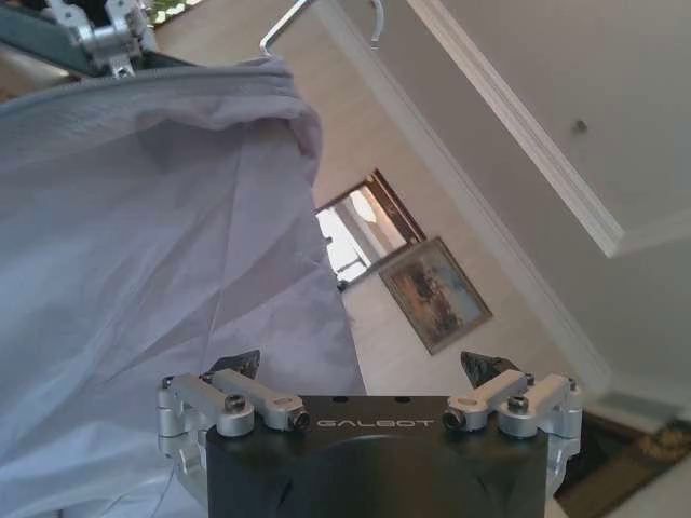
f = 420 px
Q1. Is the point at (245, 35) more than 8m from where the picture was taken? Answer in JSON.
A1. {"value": false}

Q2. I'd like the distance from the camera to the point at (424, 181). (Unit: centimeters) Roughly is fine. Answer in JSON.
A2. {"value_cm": 372}

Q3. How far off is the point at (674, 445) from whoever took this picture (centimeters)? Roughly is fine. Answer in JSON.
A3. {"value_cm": 228}

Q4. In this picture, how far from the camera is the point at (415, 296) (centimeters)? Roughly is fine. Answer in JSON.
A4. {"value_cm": 356}

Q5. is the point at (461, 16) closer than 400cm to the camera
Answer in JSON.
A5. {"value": true}

